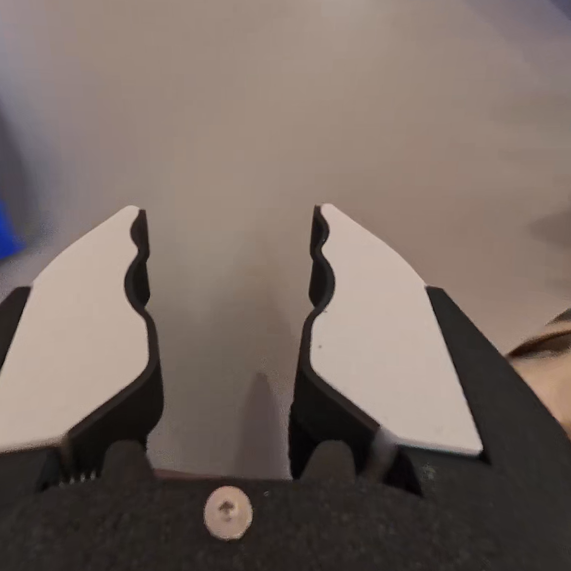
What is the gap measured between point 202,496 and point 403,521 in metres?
0.03

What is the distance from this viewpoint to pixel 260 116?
0.26 meters

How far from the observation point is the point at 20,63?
0.746 ft

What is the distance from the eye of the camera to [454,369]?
79 mm

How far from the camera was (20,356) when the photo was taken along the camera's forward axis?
7.0 centimetres

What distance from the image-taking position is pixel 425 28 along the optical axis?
0.33 meters

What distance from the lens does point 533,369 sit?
339 mm

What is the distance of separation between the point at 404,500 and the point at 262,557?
1.9 cm

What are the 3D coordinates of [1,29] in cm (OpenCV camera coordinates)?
(-19.7, -17.9, 23.1)

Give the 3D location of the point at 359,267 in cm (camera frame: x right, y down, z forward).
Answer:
(1.7, -0.5, 10.0)

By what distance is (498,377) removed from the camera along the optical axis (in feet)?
0.26

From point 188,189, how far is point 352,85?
15.4cm

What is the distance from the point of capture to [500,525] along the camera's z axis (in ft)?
0.20

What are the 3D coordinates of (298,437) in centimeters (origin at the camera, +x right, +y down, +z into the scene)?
(0.4, 7.1, 20.5)

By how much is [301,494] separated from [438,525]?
0.02 metres

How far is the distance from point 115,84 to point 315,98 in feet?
0.46

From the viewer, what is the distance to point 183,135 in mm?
241
